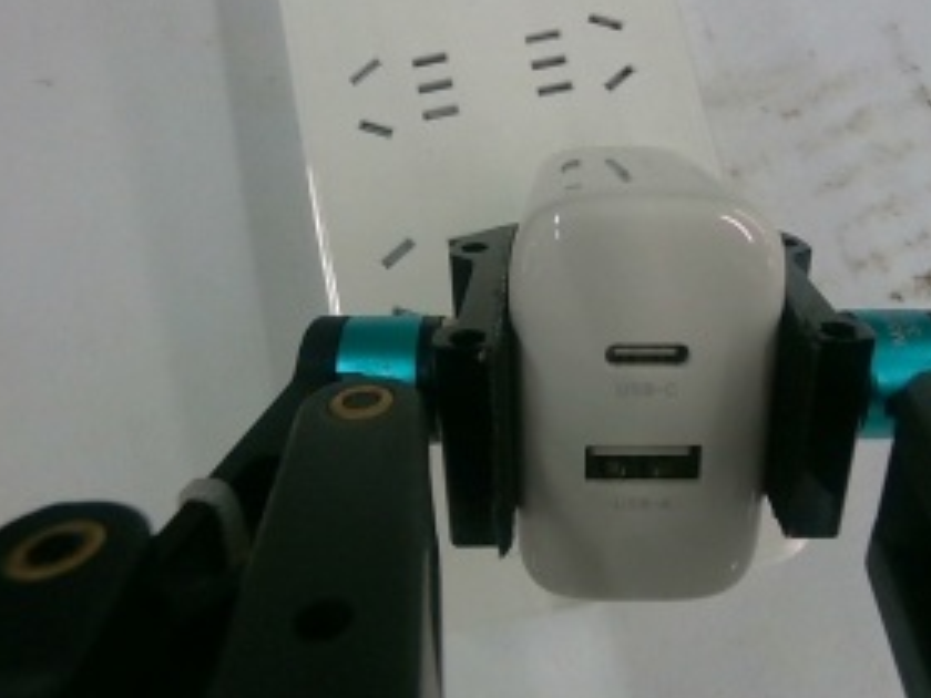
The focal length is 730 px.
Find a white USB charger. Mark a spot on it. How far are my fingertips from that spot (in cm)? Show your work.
Where the fingertips would meet: pixel (621, 367), depth ≈ 11.2 cm
White USB charger: pixel (646, 383), depth ≈ 9.0 cm
Ahead = object depth - fingertip depth = 9.0 - 11.2 = -2.2 cm
Right of the fingertips ≈ 0.1 cm
Down from the fingertips ≈ 0.1 cm
Total distance = √(ahead² + right² + down²) = √((-2.2)² + 0.1² + 0.1²) = 2.2 cm
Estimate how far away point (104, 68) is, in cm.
19.0
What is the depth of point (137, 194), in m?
0.18
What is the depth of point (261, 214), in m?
0.18
